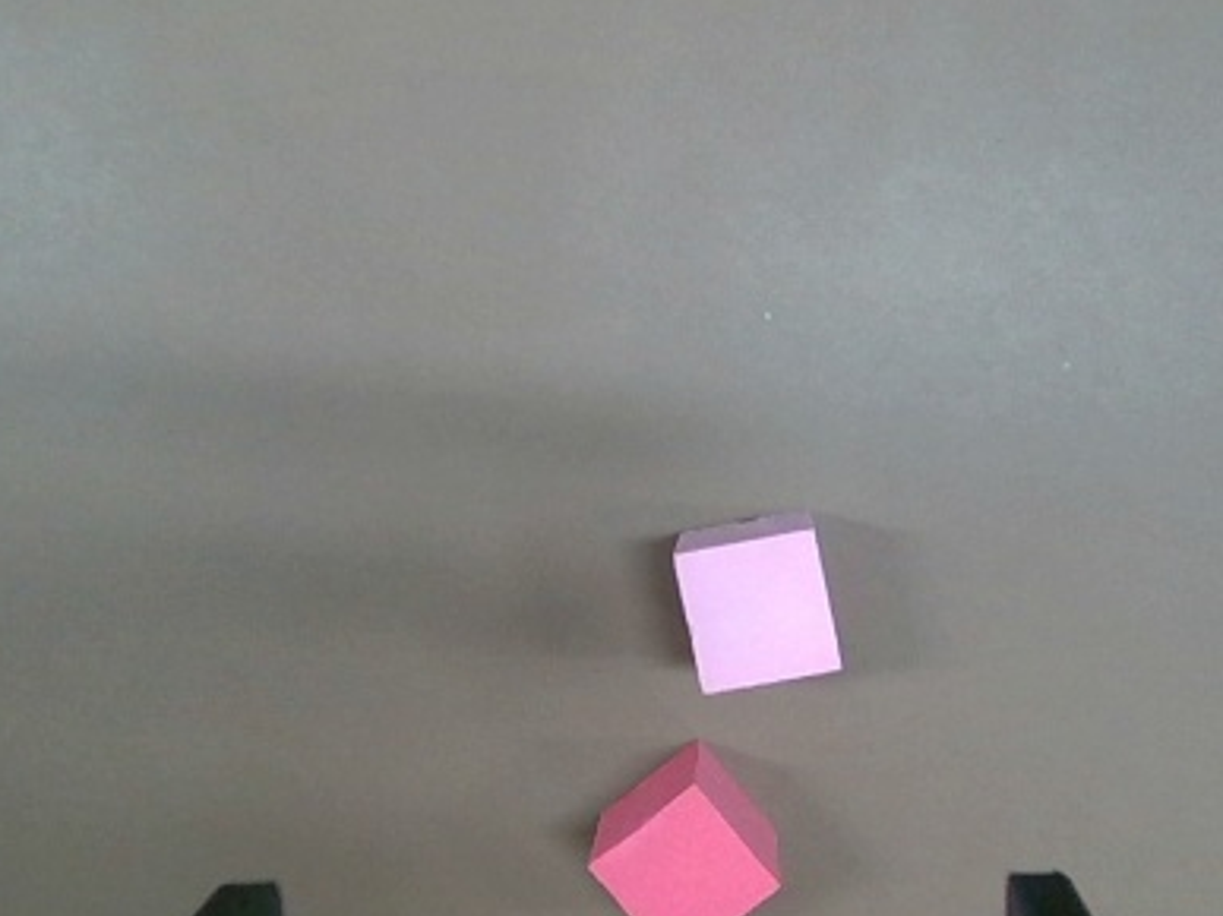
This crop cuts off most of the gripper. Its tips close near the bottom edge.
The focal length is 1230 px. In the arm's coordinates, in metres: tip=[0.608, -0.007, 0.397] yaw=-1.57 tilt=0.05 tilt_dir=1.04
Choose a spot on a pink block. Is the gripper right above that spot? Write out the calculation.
Pink block: pixel (684, 854)
Spot straight below the gripper: (740, 501)
Offset right in the image ≈ -0.024 m
Offset up in the image ≈ -0.143 m
Image right, in the arm's axes = (cos(yaw), sin(yaw)) = (cos(-1.57), sin(-1.57)) = (0.001, -1.000)
Image up, in the arm's axes = (-sin(yaw), cos(yaw)) = (1.000, 0.001)
Move = offset right · image right + offset up · image up = -0.024 · (0.001, -1.000) + (-0.143) · (1.000, 0.001) = (-0.143, 0.024) m
Goal = tip + move = (0.608, -0.007) + (-0.143, 0.024) = (0.465, 0.017) m
Length of the move = √((-0.143)² + 0.024²) = 0.145 m
Lined up (within 0.02 m)? 0.145 ≥ 0.02, so no
